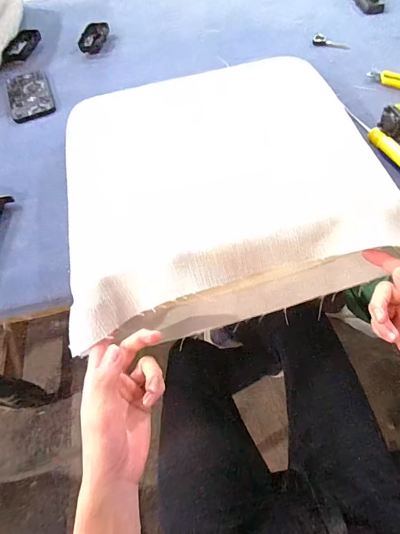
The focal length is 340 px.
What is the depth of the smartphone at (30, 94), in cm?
69.8
